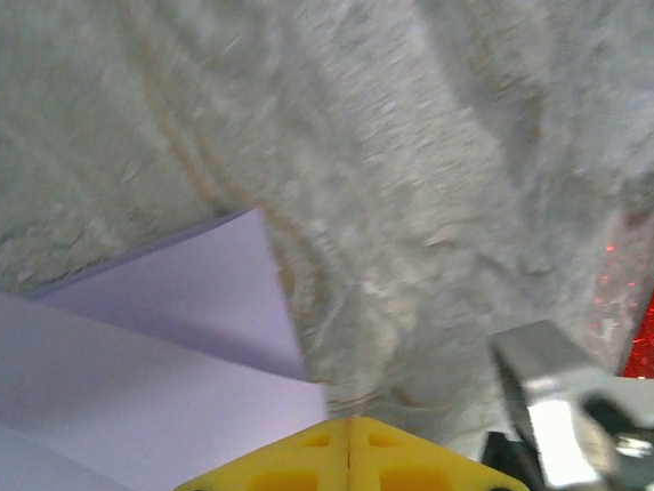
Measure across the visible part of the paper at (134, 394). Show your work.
Real span ≈ 3.7 cm
Edges: (110, 477), (151, 338)
Apparent span = √((151 − 110)² + (477 − 338)²) = 145 px
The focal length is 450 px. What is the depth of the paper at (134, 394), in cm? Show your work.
Distance = focal length × real span ÷ apparent span = 450 × 3.7 ÷ 145 = 11.5 cm
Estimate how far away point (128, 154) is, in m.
0.102
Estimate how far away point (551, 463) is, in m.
0.132
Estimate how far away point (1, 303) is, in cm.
9.2
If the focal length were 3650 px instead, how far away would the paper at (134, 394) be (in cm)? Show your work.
Distance = focal length × real span ÷ apparent span = 3650 × 3.7 ÷ 145 = 93.1 cm
